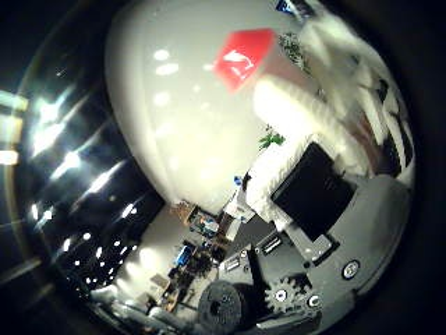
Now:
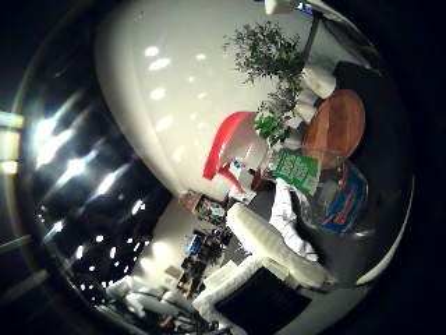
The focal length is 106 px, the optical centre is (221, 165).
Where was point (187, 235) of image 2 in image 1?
[176, 245]
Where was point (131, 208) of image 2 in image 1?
[122, 211]
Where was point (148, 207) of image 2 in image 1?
[139, 212]
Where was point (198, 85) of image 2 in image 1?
[203, 96]
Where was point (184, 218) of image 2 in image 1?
[175, 228]
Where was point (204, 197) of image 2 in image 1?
[197, 209]
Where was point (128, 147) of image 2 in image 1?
[126, 148]
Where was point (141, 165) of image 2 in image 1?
[136, 168]
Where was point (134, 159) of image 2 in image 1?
[130, 161]
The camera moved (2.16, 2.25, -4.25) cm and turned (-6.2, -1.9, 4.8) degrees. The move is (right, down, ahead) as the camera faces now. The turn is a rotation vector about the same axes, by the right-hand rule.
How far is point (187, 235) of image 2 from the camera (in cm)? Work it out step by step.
Match in image 1: (176, 245)
Lens distortion: too large to triangulate
Depth ~ 472.0 cm
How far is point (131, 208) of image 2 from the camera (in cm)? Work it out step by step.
Match in image 1: (122, 211)
Lens distortion: too large to triangulate
Depth ~ 323.8 cm
